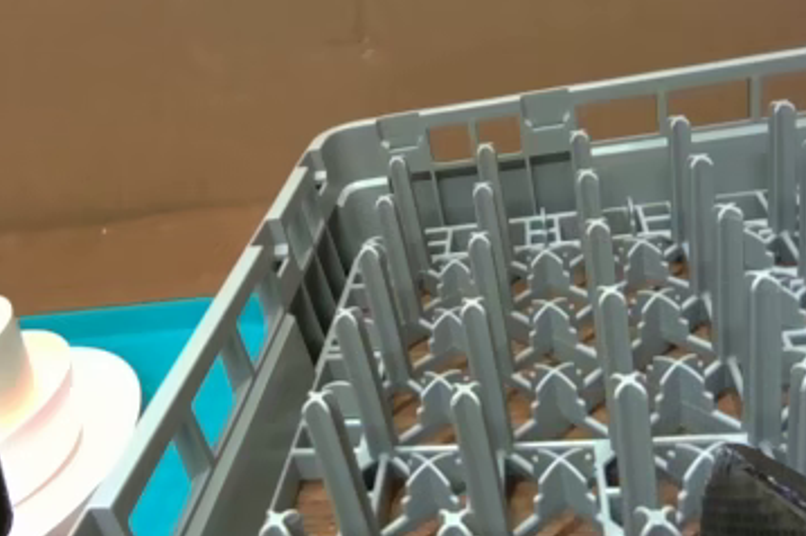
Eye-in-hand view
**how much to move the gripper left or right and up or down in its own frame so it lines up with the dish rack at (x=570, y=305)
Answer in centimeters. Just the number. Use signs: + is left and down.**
-12.0, 14.5

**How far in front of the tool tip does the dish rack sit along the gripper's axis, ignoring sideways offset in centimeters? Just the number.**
27.9

